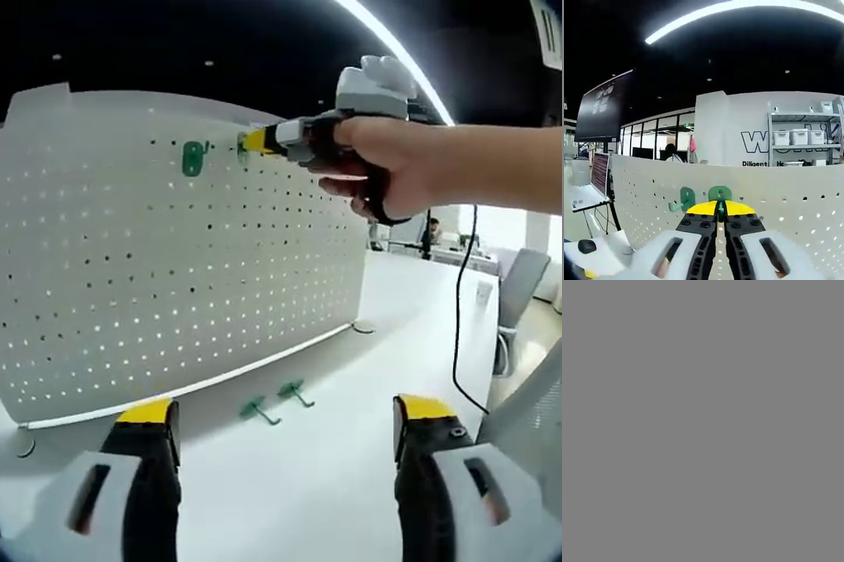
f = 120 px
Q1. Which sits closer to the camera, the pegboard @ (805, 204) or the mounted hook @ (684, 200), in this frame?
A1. pegboard

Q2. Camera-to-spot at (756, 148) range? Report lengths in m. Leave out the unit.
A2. 2.40

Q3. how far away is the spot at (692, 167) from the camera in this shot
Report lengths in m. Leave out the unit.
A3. 0.16

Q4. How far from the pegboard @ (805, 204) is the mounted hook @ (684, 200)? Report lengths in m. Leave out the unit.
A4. 0.16

